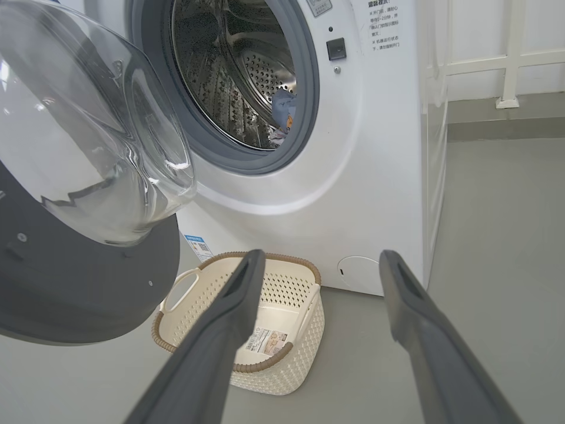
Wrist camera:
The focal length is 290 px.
Which is the far one, the basket at <289, 348> or the white railing at <524, 59>? white railing
From where this photo was taken, how far away is the clothes at <284, 111> in millimeters? A rough figure will do. Number only. 543
Which is more close to camera, point <479, 100> or point <325, 138>? point <325, 138>
closer one? point <193, 211> / point <365, 56> point <365, 56>
If I'm looking through this camera, how far away is point <424, 238> in millimeters? A rough figure will do. Number only. 414
Checking: how far is point <115, 390> from my camera right now in millimeters? A rough figure will do. Number only. 585
Give me the range from the camera to point <88, 360>. I need it in millimeters. A rough figure will do. Number only. 673
